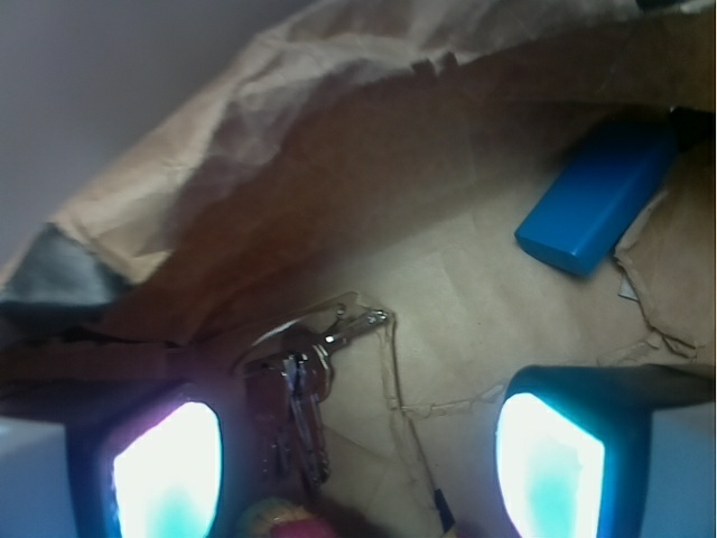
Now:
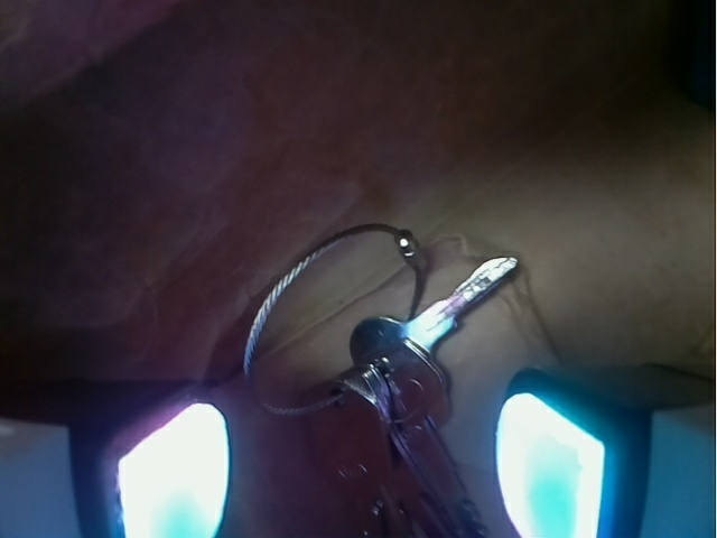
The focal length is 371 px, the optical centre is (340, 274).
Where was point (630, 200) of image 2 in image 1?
[466, 298]
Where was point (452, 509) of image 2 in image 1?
[313, 454]
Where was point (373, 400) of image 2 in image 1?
[285, 376]
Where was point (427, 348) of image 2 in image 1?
[326, 352]
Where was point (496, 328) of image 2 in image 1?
[369, 352]
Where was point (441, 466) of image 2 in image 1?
[315, 426]
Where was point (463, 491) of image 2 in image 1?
[323, 444]
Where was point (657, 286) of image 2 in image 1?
[465, 352]
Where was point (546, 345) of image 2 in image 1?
[394, 369]
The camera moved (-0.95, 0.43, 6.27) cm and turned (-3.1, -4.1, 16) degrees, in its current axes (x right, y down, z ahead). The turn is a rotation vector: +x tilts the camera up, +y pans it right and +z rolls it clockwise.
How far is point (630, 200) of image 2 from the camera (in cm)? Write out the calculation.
Match in image 1: (466, 298)
Lens distortion: too large to triangulate
Estimated depth ~ 8.7 cm
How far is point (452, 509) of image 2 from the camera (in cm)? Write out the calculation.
Match in image 1: (313, 454)
Lens distortion: too large to triangulate
Estimated depth ~ 9.3 cm
